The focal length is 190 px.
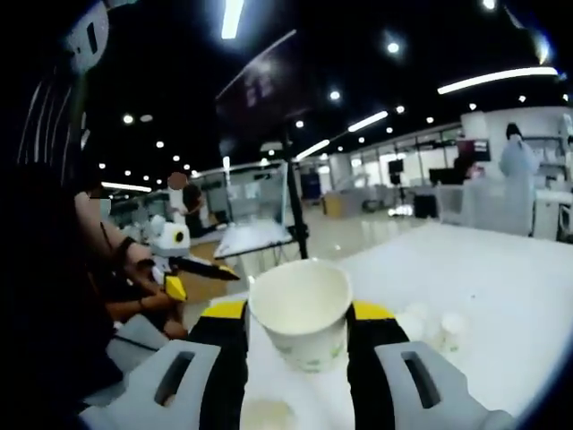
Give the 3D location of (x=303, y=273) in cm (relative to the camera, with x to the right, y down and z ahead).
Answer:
(0.5, 3.9, 13.1)

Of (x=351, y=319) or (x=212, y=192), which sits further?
(x=212, y=192)

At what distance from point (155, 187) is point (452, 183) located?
8463 mm

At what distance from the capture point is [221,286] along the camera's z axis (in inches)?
68.74

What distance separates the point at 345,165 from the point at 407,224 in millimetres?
2798

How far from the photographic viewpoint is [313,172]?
575.0 centimetres

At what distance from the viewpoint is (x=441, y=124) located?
3.914 meters

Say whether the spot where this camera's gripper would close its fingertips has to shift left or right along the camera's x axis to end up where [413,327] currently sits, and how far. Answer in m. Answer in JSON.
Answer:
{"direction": "right", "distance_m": 0.166}

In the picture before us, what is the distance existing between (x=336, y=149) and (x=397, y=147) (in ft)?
6.762

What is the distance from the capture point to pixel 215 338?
6.4cm

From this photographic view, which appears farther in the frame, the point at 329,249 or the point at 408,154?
the point at 408,154

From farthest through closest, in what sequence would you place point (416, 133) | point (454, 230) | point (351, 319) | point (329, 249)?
1. point (416, 133)
2. point (329, 249)
3. point (454, 230)
4. point (351, 319)

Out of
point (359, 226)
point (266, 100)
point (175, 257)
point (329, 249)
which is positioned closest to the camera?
point (175, 257)

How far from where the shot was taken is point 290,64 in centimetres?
46.7

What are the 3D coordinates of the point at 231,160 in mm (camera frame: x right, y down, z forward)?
(-2145, -1894, 5861)

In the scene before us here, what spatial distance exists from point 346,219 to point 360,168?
1.752 meters

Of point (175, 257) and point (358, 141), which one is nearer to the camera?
point (175, 257)

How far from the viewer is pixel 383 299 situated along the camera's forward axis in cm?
42.2

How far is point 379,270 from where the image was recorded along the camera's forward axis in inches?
23.07

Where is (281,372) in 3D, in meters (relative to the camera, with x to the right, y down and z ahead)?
(-0.026, 0.275, 0.256)

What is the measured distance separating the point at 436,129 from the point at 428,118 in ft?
3.342

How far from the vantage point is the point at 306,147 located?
5.617m

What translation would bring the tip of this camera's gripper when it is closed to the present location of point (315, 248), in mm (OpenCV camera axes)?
(334, 489, 3210)

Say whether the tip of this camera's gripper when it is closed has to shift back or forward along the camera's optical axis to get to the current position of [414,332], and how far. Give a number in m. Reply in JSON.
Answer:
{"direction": "forward", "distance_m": 0.075}

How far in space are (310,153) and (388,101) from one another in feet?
9.538

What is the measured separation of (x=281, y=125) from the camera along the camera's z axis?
0.599 m

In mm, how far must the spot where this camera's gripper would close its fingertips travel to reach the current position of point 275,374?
260
